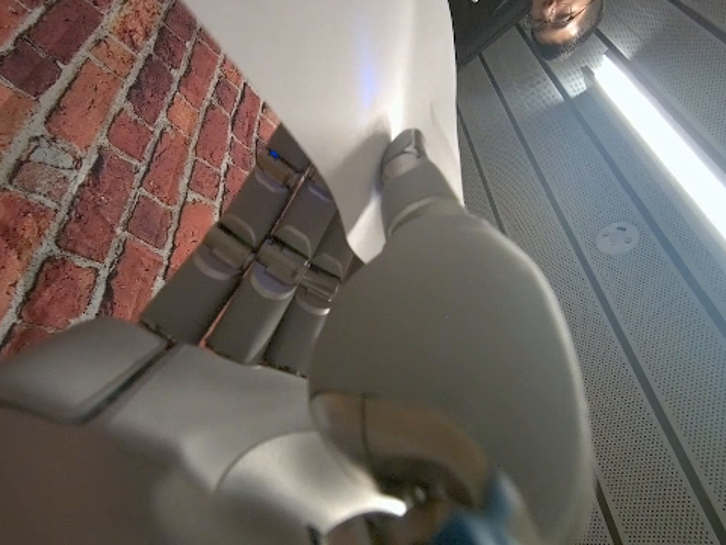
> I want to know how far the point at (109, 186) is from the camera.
47.4 cm
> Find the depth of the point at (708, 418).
92.6 cm
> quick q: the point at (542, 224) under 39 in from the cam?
No
